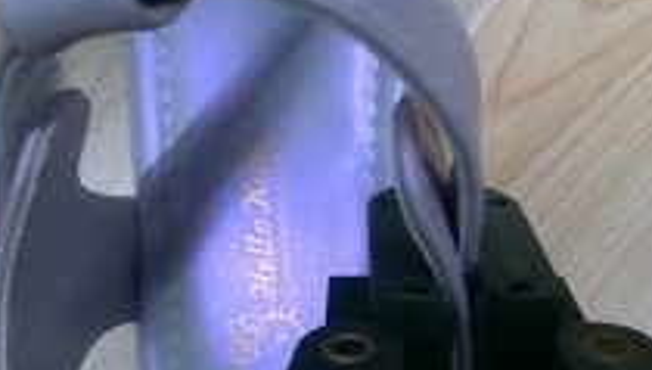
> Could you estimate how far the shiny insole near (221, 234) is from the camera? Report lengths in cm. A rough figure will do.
11
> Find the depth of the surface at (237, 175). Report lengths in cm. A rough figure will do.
12
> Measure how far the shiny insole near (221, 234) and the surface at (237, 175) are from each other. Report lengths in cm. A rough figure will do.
1
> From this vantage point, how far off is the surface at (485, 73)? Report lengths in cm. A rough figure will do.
13
